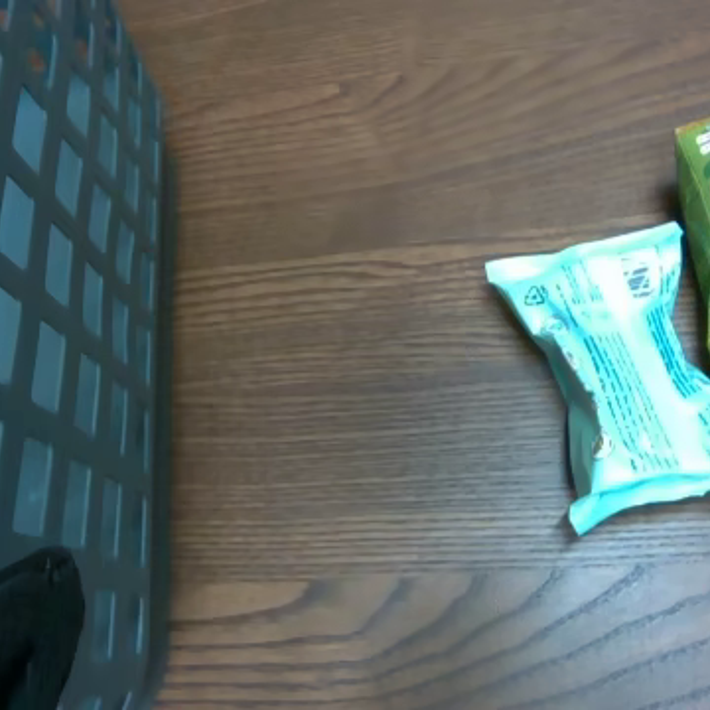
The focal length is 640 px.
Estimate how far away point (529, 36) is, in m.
0.379
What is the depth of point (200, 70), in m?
0.413
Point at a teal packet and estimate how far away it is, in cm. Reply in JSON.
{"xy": [667, 444], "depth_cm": 23.7}
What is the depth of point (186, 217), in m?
0.364
